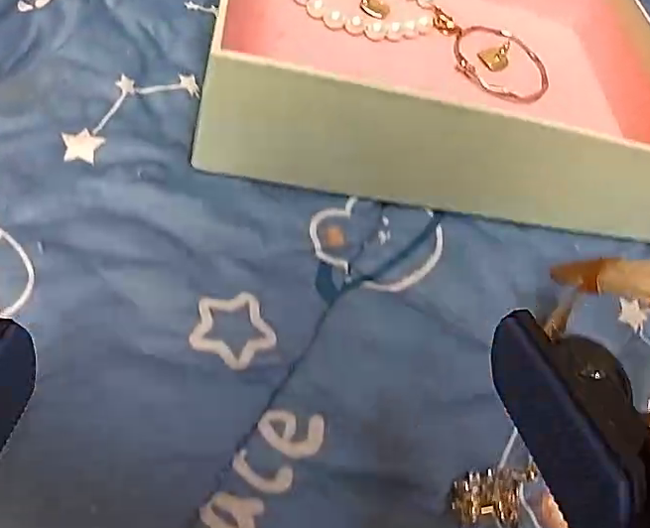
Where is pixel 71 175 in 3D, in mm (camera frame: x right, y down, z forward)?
(-74, -24, 166)

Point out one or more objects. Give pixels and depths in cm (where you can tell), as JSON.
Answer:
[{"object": "box", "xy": [426, 167], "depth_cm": 19.0}, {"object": "pearl bracelet", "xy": [366, 0]}]

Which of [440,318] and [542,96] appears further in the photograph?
[542,96]

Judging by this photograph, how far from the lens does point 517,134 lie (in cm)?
17.6

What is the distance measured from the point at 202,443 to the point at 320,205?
8.6cm

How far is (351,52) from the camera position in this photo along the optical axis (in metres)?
0.243

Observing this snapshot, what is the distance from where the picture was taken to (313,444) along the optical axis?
15.3 centimetres

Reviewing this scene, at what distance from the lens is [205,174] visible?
186 millimetres

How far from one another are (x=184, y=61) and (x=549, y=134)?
130 mm

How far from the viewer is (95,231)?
160mm

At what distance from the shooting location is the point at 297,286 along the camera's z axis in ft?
0.581

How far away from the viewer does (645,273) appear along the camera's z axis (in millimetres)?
158

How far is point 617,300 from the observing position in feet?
0.694

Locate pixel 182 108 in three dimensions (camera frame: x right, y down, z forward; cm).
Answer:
(-4.8, -5.2, 19.6)

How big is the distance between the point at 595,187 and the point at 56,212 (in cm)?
17.6

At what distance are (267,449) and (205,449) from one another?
0.015 meters

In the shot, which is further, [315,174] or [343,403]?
[315,174]

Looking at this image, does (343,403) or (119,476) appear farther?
(343,403)
